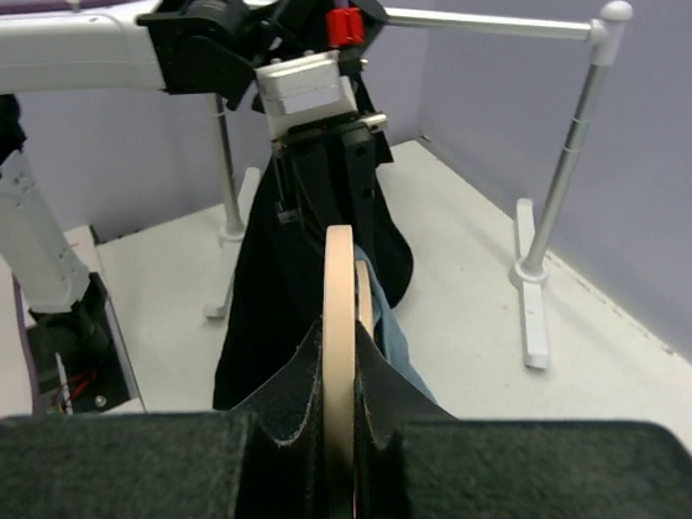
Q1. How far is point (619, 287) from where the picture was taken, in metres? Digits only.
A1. 0.791

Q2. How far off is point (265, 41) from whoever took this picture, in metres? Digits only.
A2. 0.352

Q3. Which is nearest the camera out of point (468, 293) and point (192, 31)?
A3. point (192, 31)

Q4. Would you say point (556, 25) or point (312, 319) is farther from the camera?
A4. point (312, 319)

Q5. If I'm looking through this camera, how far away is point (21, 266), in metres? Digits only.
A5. 0.518

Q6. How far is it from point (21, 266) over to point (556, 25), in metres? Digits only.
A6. 0.640

